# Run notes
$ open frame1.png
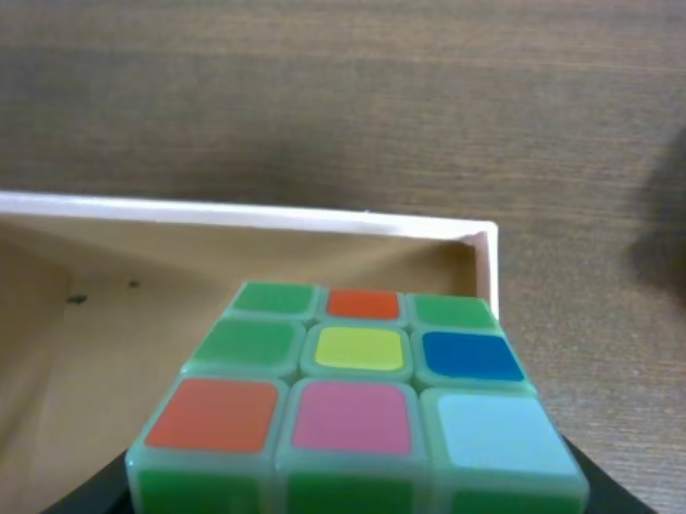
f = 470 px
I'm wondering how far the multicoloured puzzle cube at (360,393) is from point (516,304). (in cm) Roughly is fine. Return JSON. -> {"result_cm": 18}
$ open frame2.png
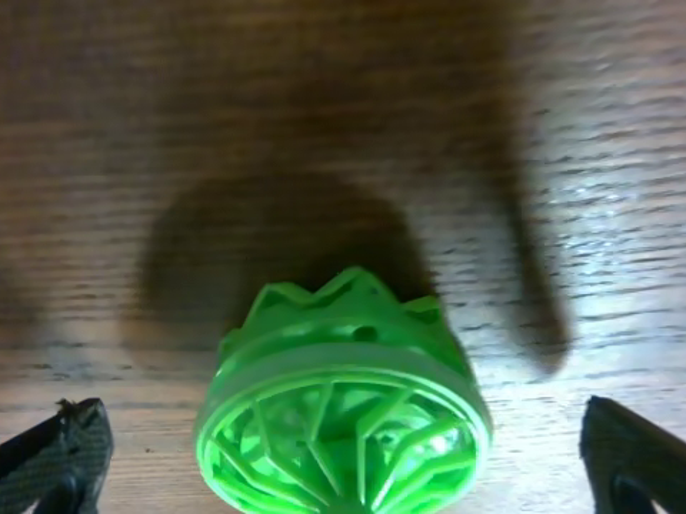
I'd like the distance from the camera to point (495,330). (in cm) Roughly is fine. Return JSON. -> {"result_cm": 10}
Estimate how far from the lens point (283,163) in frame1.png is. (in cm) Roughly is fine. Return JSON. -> {"result_cm": 26}
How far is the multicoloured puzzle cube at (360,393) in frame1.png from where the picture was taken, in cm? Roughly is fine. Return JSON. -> {"result_cm": 7}
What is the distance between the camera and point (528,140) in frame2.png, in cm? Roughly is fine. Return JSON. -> {"result_cm": 7}
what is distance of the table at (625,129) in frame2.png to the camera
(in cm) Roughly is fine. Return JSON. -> {"result_cm": 7}
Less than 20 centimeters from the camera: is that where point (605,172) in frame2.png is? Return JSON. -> {"result": true}
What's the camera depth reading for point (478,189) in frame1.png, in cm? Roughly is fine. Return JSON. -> {"result_cm": 25}
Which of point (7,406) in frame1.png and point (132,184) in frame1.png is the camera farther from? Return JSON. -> {"result": "point (132,184) in frame1.png"}
